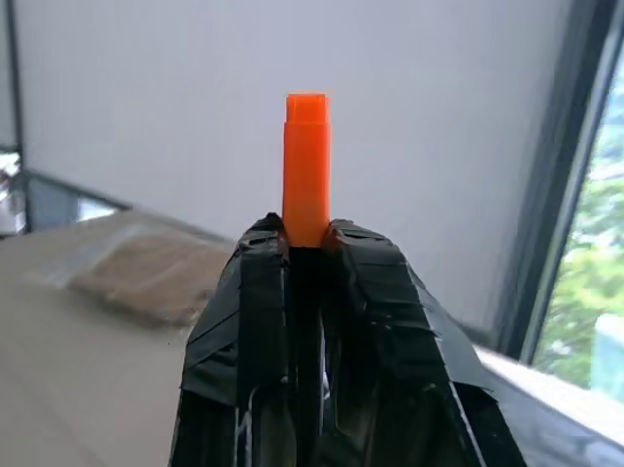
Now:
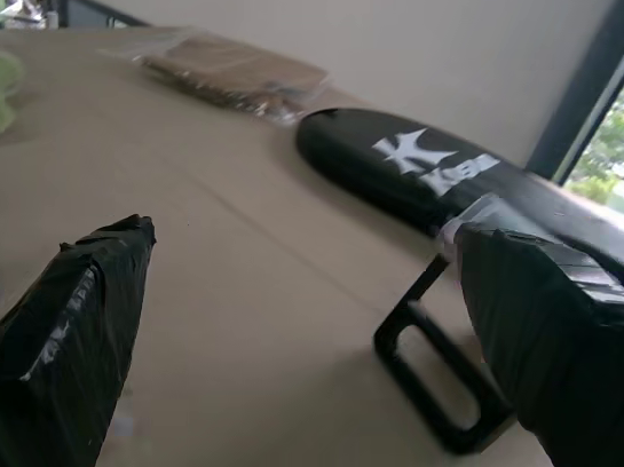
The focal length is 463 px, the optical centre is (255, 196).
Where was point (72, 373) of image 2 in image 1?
on the gripper
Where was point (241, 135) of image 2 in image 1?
[167, 372]
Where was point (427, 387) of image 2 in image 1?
out of view
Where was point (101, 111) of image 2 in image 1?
[9, 366]
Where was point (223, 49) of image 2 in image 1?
[158, 252]
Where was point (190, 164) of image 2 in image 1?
[98, 439]
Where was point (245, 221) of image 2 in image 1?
out of view
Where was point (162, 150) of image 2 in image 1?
[67, 421]
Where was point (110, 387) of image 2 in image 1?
on the gripper
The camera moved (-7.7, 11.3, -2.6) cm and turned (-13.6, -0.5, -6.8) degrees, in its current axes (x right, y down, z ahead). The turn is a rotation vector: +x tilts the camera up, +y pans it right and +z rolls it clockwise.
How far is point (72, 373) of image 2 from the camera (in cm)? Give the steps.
In image 1: it moves with the camera, so can't triangulate
Depth by eye ≈ 6.3 cm
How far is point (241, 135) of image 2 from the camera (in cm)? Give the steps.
In image 1: (167, 372)
Lens distortion: small
Without the rotation = (167, 372) rotated by (13.6, 0.5, 6.8) degrees = (163, 244)
Parallax in y = 244 - 135 = 109 px
Pixels from centre = 244 - 196 = 48 px
Depth = (focal length × move down - pixels from centre × move ahead) / parallax = (463 × 11.3 - 48 × (-2.6)) / 109 = (5231.9 - (-124.8)) / 109 = 5356.7 / 109 = 49.1 cm
